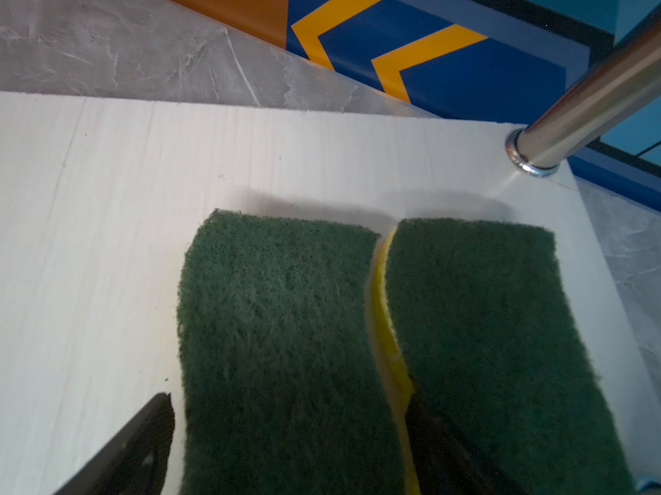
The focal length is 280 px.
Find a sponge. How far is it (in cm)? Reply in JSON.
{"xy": [291, 437], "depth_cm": 8.5}
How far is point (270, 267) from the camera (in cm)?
10.4
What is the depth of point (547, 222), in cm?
14.9
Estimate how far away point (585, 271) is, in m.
0.142
